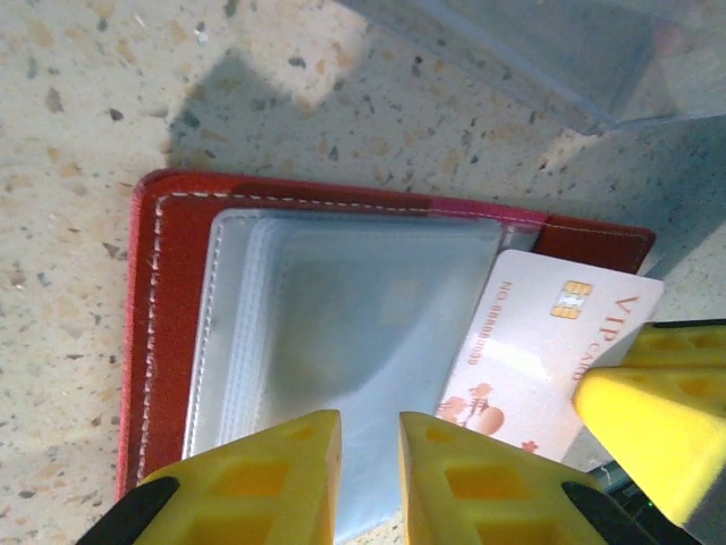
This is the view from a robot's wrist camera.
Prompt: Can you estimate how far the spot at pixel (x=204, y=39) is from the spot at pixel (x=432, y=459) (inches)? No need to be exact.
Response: Around 3 in.

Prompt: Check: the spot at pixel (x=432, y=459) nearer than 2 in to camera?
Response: No.

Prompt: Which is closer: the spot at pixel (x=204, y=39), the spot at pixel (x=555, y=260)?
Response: The spot at pixel (x=204, y=39).

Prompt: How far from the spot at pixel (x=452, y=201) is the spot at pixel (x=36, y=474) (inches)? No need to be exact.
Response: Around 4 in.

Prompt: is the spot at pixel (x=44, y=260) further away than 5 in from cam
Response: No.

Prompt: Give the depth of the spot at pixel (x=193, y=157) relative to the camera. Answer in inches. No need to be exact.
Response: Around 3 in.

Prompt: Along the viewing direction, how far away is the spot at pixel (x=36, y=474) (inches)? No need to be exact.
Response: Around 3 in.

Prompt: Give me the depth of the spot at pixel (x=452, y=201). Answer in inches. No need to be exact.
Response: Around 4 in.

